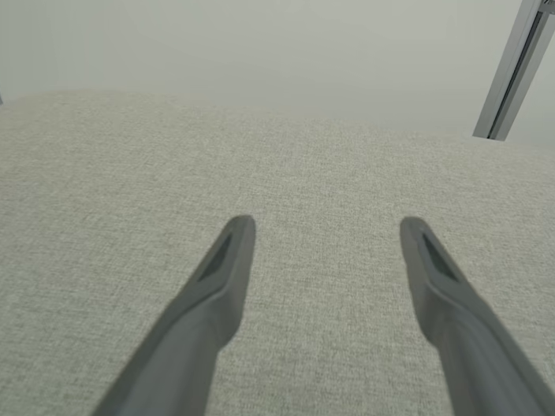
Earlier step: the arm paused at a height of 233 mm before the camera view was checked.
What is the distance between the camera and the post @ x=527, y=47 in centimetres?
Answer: 60.0
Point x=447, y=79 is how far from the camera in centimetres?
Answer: 65.2
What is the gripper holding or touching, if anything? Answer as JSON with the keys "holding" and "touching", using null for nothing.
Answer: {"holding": null, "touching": null}
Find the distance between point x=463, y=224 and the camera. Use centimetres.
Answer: 25.3
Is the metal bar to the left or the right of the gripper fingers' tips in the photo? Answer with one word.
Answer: Right
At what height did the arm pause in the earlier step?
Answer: 233 mm
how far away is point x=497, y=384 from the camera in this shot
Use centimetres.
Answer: 5.6
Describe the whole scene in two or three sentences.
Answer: Two dark grey gripper fingers reach in from the bottom of the photo over a wide, plain surface with a fine, fabric-like texture. Behind it is a pale, blank background, and a grey metal bar with a dark groove stands at the upper right.
